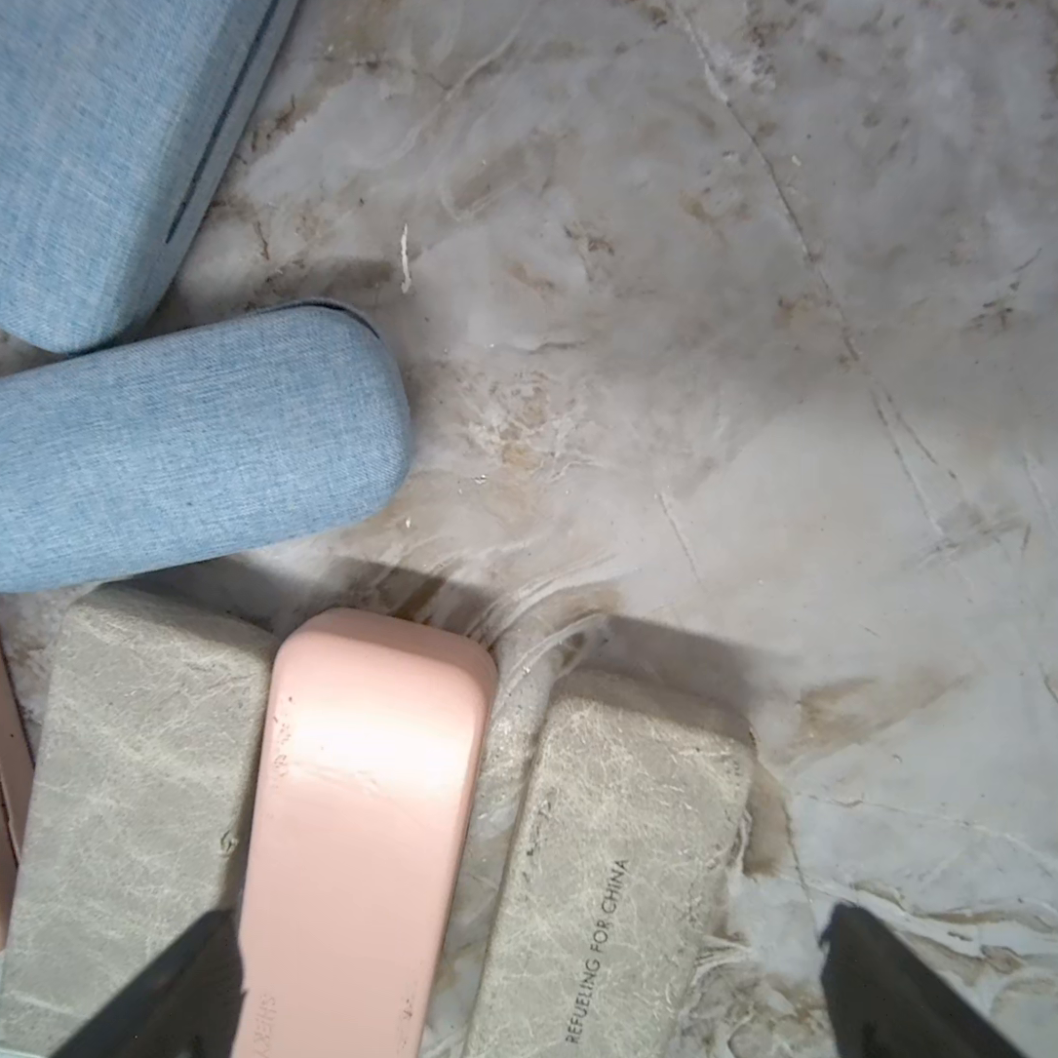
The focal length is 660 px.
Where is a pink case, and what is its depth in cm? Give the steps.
Location: (378, 710)
Opposite edges: (251, 838), (453, 879)
Size in pixels = √((453 - 251)² + (879 - 838)²) = 206 px
Physical size ≈ 6.7 cm
Depth = focal length × physical size / size in pixels = 660 × 6.7 / 206 = 21.5 cm
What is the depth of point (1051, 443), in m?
0.204
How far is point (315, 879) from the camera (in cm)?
21.5
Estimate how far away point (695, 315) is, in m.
0.203
